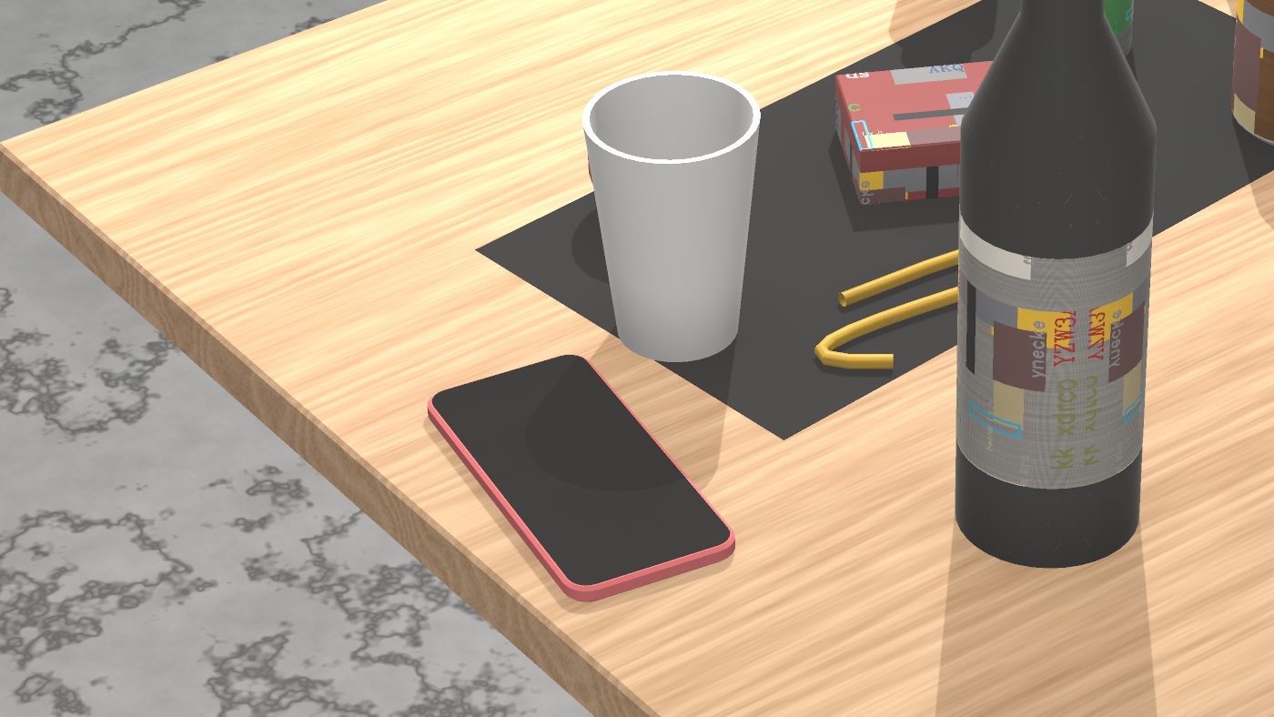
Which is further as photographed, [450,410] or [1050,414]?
[450,410]

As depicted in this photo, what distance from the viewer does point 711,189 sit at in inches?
70.51

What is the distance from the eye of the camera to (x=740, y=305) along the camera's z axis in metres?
1.857

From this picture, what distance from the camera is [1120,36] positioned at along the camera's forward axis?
6.698ft

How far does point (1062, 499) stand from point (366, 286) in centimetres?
36.9

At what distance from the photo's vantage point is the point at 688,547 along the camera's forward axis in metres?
1.724

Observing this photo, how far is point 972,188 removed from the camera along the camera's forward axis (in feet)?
5.385

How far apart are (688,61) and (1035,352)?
0.446 m

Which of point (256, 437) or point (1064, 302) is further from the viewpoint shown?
point (256, 437)

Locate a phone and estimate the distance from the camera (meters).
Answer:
[581, 478], 1.766 meters

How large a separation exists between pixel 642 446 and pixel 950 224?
228 millimetres

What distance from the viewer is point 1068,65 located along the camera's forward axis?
1.605 metres

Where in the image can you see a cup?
(673,207)

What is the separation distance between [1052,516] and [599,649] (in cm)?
19.1

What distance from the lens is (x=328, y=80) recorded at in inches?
80.99

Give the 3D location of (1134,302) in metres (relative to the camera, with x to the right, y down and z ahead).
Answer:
(0.195, -0.022, 1.662)

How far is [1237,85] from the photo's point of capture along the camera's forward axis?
1983 mm

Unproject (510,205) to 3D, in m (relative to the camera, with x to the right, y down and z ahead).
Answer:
(-0.059, -0.071, 1.959)

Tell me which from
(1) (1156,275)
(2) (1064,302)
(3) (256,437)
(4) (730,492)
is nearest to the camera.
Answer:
(2) (1064,302)
